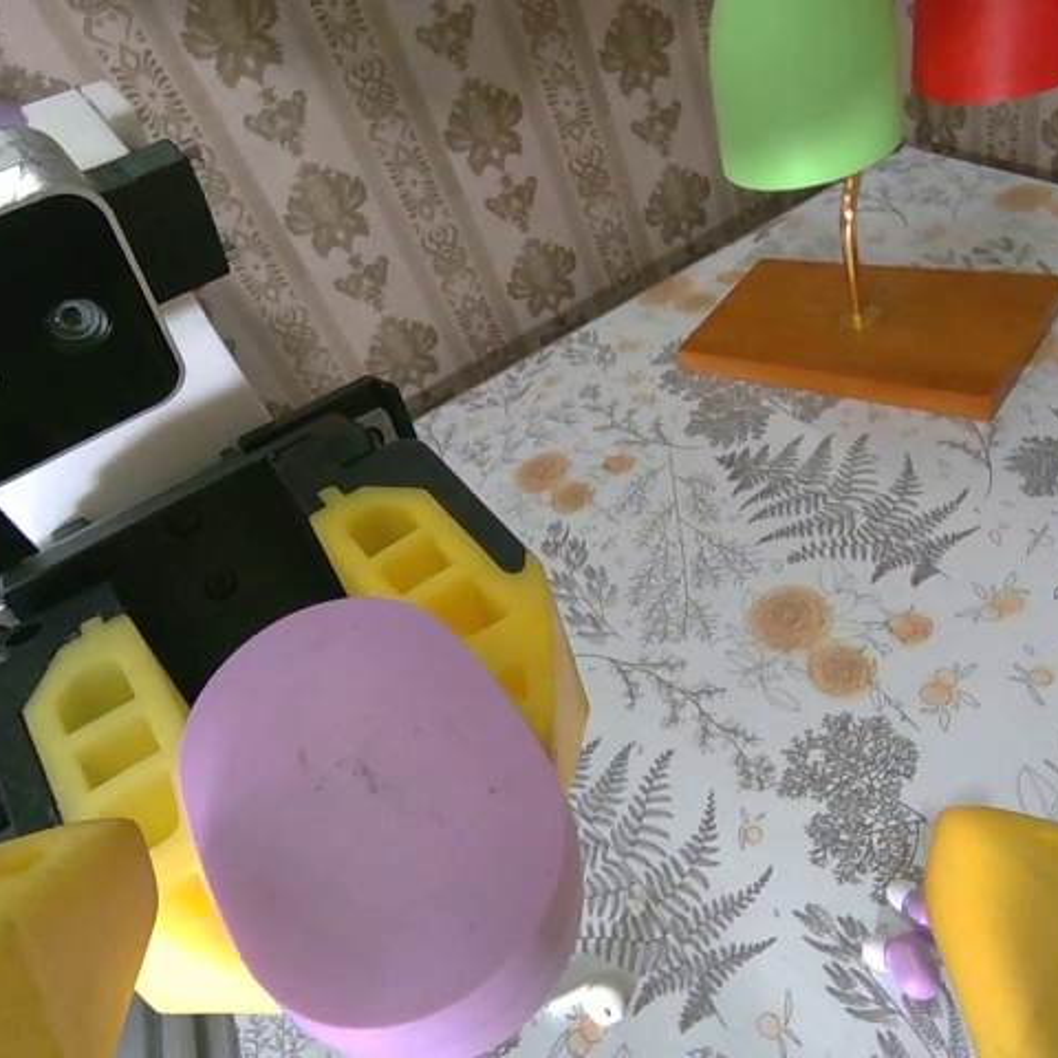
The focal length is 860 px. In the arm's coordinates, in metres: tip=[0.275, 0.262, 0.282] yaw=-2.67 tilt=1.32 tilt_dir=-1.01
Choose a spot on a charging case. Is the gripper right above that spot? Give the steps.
Charging case: pixel (382, 829)
Spot straight below the gripper: (539, 856)
Error right in the picture: about -0.016 m
Error up in the picture: about 0.002 m
Picture right, in the arm's axes = (cos(yaw), sin(yaw)) = (cos(-2.67), sin(-2.67)) = (-0.891, -0.454)
Picture up, in the arm's axes = (-sin(yaw), cos(yaw)) = (0.454, -0.891)
Move = error right * picture right + error up * picture up = -0.016 * (-0.891, -0.454) + 0.002 * (0.454, -0.891) = (0.015, 0.005) m
Target = tip + move = (0.275, 0.262) + (0.015, 0.005) = (0.290, 0.267) m
Distance to move = sqrt(0.015^2 + 0.005^2) = 0.016 m
Lined up (within 0.02 m)? 0.016 < 0.02, so yes
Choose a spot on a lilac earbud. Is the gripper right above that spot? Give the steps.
Lilac earbud: pixel (902, 955)
Spot straight below the gripper: (539, 856)
Error right in the picture: about 0.051 m
Error up in the picture: about 0.082 m (as if seen from straight overhead; perspective puts the point's pixel below the landing spot)
Picture right, in the arm's axes = (cos(yaw), sin(yaw)) = (cos(-2.67), sin(-2.67)) = (-0.891, -0.454)
Picture up, in the arm's axes = (-sin(yaw), cos(yaw)) = (0.454, -0.891)
Move = error right * picture right + error up * picture up = 0.051 * (-0.891, -0.454) + 0.082 * (0.454, -0.891) = (-0.008, -0.096) m
Target = tip + move = (0.275, 0.262) + (-0.008, -0.096) = (0.267, 0.166) m
Distance to move = sqrt((-0.008)^2 + (-0.096)^2) = 0.096 m
Lined up (within 0.02 m)? 0.096 >= 0.02, so no
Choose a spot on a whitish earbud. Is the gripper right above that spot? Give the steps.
Whitish earbud: pixel (585, 1006)
Spot straight below the gripper: (539, 856)
Error right in the picture: about -0.068 m (as if seen from straight overhead; perspective puts the point's pixel right of the landing spot)
Error up in the picture: about 0.084 m (as if seen from straight overhead; perspective puts the point's pixel below the landing spot)
Picture right, in the arm's axes = (cos(yaw), sin(yaw)) = (cos(-2.67), sin(-2.67)) = (-0.891, -0.454)
Picture up, in the arm's axes = (-sin(yaw), cos(yaw)) = (0.454, -0.891)
Move = error right * picture right + error up * picture up = -0.068 * (-0.891, -0.454) + 0.084 * (0.454, -0.891) = (0.099, -0.044) m
Target = tip + move = (0.275, 0.262) + (0.099, -0.044) = (0.374, 0.218) m
Distance to move = sqrt(0.099^2 + (-0.044)^2) = 0.108 m
Lined up (within 0.02 m)? 0.108 >= 0.02, so no
